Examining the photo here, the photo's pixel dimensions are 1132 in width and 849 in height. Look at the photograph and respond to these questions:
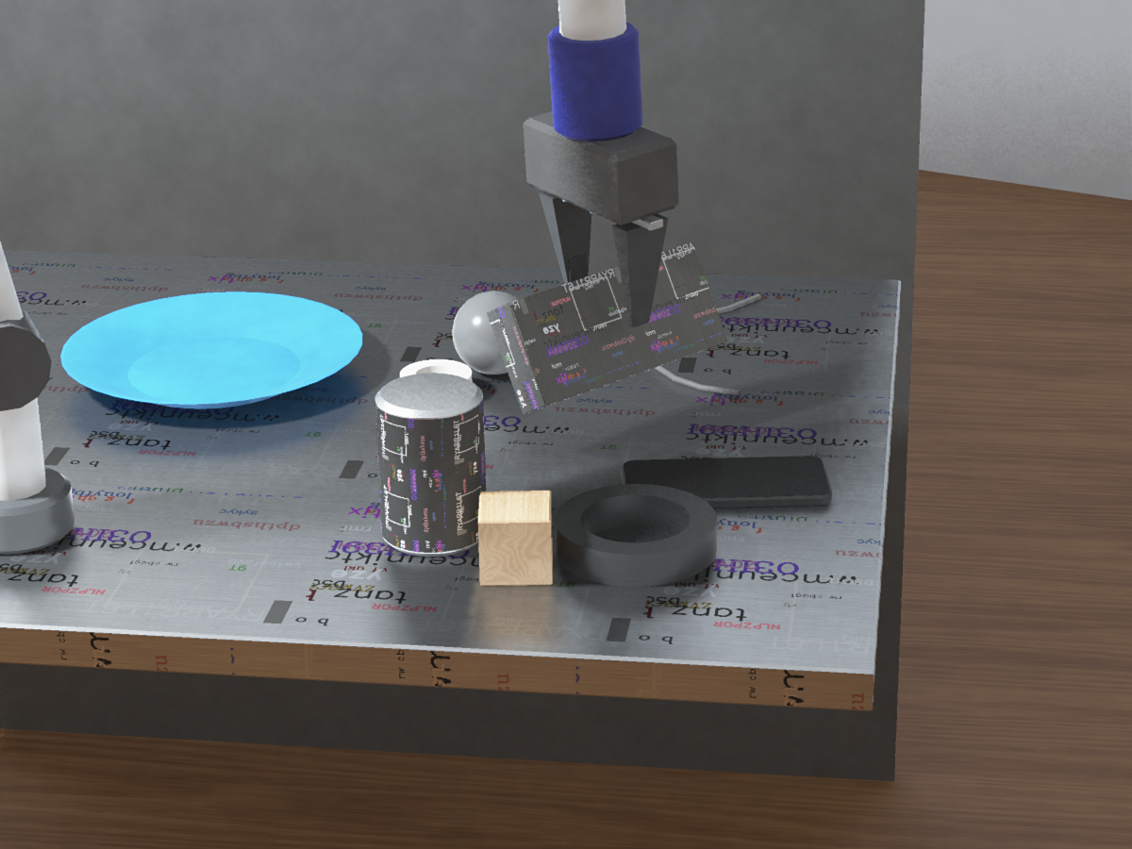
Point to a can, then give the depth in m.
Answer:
(430, 462), 1.775 m

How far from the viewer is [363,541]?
72.10 inches

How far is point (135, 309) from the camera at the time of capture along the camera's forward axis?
86.16 inches

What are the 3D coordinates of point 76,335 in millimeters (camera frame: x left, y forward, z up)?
(398, 2134, 73)

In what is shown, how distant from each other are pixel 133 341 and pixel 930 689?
1.131m

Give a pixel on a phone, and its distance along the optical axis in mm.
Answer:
(739, 479), 1896 mm

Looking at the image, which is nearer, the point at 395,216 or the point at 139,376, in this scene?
the point at 139,376

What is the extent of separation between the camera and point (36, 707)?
284.8cm

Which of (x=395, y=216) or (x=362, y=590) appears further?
(x=395, y=216)

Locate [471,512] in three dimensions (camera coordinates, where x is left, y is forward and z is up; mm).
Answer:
(65, 1804, -61)

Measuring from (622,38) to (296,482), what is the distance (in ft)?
1.317

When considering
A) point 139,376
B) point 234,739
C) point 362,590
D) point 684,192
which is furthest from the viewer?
point 234,739

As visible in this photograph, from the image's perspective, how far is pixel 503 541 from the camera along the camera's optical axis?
68.99 inches

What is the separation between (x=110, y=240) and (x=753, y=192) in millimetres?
644

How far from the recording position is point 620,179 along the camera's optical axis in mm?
1856

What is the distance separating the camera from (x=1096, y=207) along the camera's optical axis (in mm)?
4396

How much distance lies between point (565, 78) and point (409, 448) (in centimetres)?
29.6

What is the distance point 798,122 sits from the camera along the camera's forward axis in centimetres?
246.4

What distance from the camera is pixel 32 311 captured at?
2253 mm
